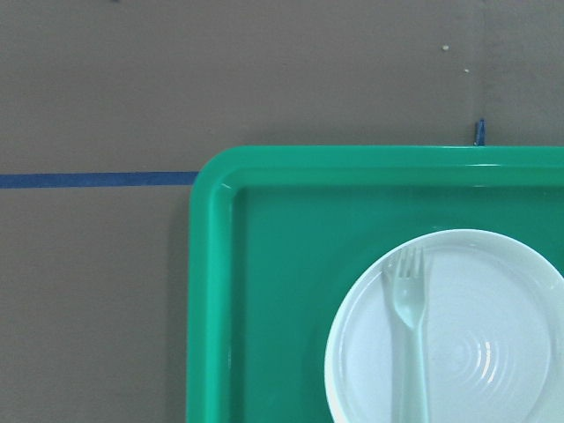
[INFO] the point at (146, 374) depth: 27.7cm.
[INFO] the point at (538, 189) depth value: 29.2cm.
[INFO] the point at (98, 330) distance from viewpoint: 27.6cm.
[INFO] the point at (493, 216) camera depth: 29.3cm.
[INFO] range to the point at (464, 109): 30.0cm.
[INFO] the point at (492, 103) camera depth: 30.1cm.
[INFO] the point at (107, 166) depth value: 27.9cm.
